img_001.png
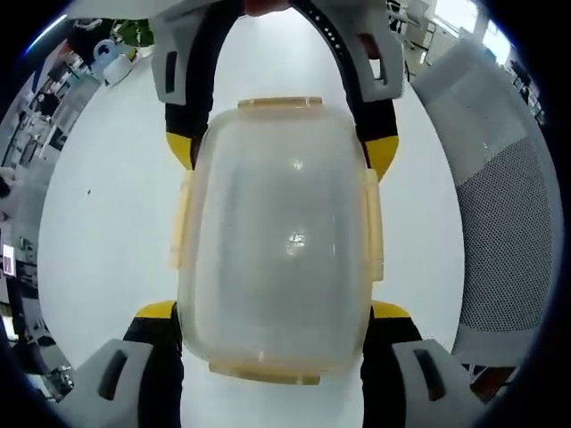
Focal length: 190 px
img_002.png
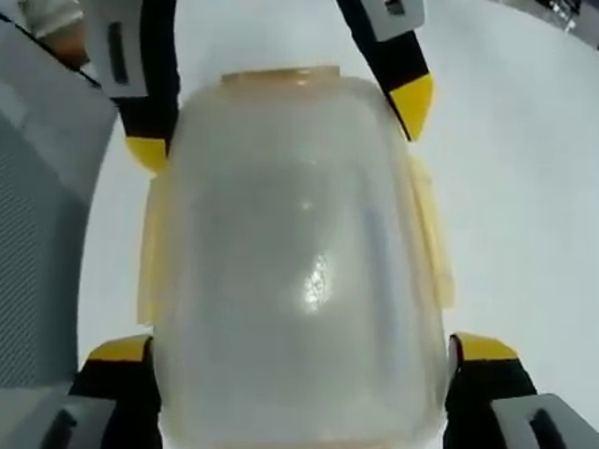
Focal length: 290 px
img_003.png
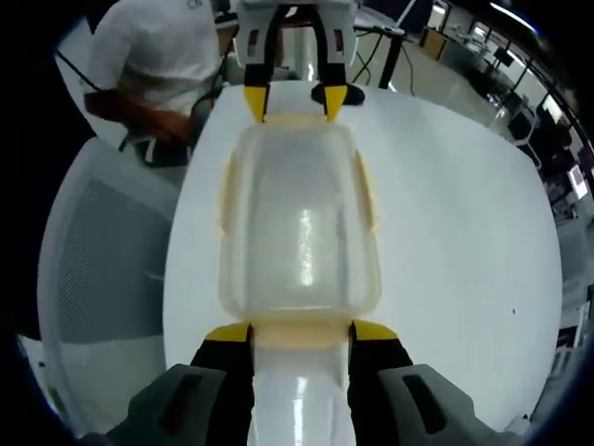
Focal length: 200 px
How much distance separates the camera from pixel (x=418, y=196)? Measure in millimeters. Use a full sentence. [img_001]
The distance from the camera to pixel (x=418, y=196) comes out to 162 mm.

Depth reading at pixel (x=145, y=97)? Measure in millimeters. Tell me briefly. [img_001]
In camera coordinates, pixel (x=145, y=97) has a depth of 266 mm.

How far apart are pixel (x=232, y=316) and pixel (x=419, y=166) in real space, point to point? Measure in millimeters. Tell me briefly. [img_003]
Straight-line distance, pixel (x=232, y=316) to pixel (x=419, y=166): 336 mm.

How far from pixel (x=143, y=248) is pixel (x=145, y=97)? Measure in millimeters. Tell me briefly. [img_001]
Straight-line distance, pixel (x=145, y=97) to pixel (x=143, y=248): 329 mm.

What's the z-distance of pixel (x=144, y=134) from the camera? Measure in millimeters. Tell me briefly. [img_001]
Pixel (x=144, y=134) lies at roughly 228 mm from the camera.

